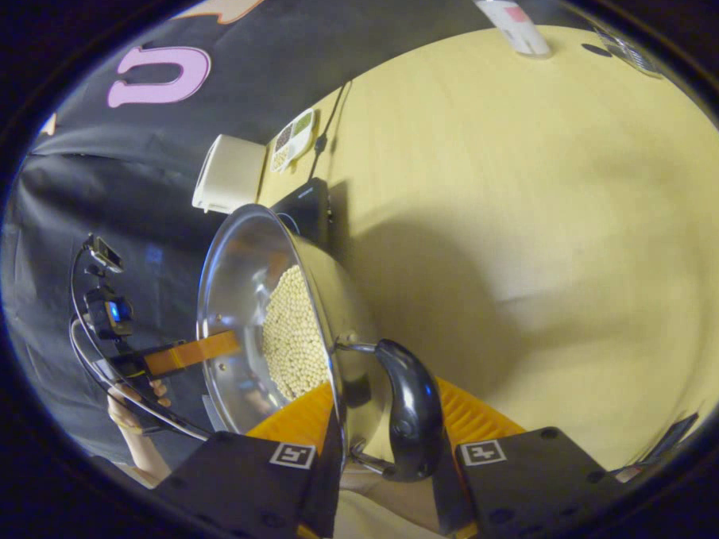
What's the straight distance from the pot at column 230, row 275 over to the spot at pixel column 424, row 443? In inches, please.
In the real scene, the pot at column 230, row 275 and the spot at pixel column 424, row 443 are separated by 10.7 in, point to point.
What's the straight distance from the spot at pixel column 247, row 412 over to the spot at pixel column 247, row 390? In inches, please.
In the real scene, the spot at pixel column 247, row 412 and the spot at pixel column 247, row 390 are separated by 1.4 in, point to point.
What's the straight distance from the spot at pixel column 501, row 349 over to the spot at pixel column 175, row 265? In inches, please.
In the real scene, the spot at pixel column 501, row 349 and the spot at pixel column 175, row 265 are separated by 38.5 in, point to point.
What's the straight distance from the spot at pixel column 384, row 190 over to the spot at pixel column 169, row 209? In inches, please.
In the real scene, the spot at pixel column 384, row 190 and the spot at pixel column 169, row 209 are separated by 34.1 in, point to point.
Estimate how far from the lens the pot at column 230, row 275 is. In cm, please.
In camera coordinates, the pot at column 230, row 275 has a depth of 27.0 cm.
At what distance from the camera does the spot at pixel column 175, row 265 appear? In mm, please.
The camera is separated from the spot at pixel column 175, row 265 by 749 mm.
